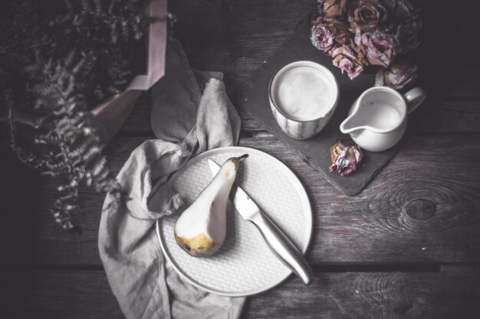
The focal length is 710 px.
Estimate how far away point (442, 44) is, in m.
0.993
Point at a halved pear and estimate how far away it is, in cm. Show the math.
Location: (208, 214)
Edges: (189, 254), (235, 157)
Size in the image = sqrt((235 - 189)^2 + (254 - 157)^2) = 107 px
Real size: about 13.9 cm
Distance = focal length * real size / size in the image = 710 * 13.9 / 107 = 92.2 cm
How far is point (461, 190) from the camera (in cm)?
97.4
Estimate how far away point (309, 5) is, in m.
1.011
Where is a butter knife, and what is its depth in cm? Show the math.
Location: (269, 231)
Edges: (208, 161), (310, 281)
Size in the image = sqrt((310 - 208)^2 + (281 - 161)^2) = 157 px
Real size: about 20.9 cm
Distance = focal length * real size / size in the image = 710 * 20.9 / 157 = 94.5 cm
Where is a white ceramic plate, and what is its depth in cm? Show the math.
Location: (242, 235)
Edges: (207, 289), (274, 159)
Size in the image = sqrt((274 - 207)^2 + (289 - 159)^2) = 146 px
Real size: about 19.9 cm
Distance = focal length * real size / size in the image = 710 * 19.9 / 146 = 96.8 cm
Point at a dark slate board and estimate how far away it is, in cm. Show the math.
Location: (332, 131)
Edges: (269, 59), (373, 175)
Size in the image = sqrt((373 - 269)^2 + (175 - 59)^2) = 156 px
Real size: about 21.7 cm
Distance = focal length * real size / size in the image = 710 * 21.7 / 156 = 98.8 cm
